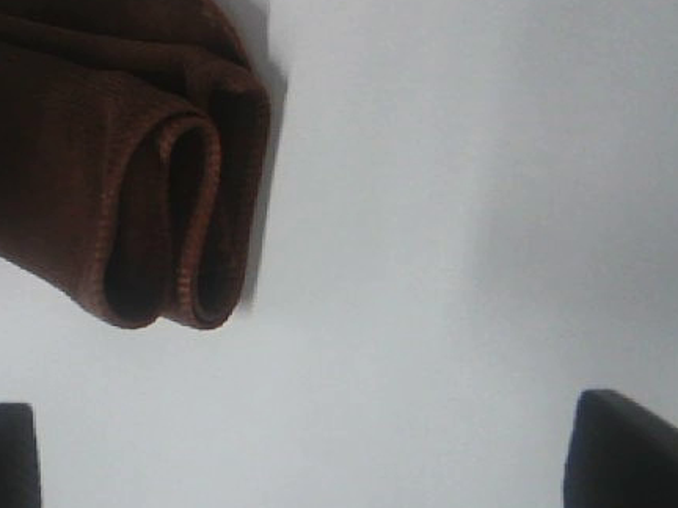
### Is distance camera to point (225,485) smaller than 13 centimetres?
no

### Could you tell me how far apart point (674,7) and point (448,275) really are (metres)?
0.080 metres

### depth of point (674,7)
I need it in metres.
0.174 metres

